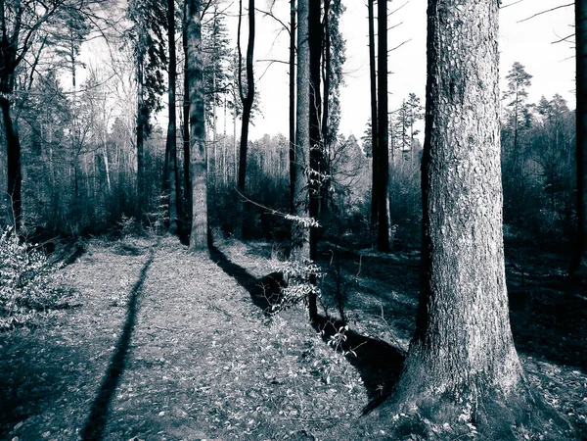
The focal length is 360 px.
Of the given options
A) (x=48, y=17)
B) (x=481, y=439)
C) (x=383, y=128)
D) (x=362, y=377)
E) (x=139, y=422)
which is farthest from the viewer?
(x=383, y=128)

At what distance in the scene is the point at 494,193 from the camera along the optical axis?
9.22ft

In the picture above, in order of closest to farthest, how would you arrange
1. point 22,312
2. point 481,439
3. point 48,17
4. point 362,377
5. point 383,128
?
point 481,439 < point 362,377 < point 22,312 < point 48,17 < point 383,128

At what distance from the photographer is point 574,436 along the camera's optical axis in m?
2.66

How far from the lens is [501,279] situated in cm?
285

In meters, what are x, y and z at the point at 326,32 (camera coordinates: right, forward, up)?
(1.42, 15.52, 8.10)

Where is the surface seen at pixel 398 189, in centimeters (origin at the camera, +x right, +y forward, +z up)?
(706, 2409, 207)

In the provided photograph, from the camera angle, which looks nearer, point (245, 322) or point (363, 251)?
point (245, 322)

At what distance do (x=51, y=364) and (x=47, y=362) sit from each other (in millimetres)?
79

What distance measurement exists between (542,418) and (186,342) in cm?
408

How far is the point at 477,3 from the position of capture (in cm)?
272

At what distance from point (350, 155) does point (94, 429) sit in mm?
3997

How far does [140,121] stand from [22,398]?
61.1ft

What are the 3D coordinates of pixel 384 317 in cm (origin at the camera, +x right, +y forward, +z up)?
(151, 591, -159)

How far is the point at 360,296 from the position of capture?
23.5 feet

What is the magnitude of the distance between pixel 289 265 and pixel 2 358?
3.68 meters

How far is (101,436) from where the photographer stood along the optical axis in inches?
118

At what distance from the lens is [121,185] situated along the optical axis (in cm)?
1933

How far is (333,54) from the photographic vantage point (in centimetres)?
2400

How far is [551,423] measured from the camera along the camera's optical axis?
2.71 m

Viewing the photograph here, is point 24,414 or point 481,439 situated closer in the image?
point 481,439

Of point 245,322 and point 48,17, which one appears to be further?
point 48,17

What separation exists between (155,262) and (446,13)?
934 centimetres
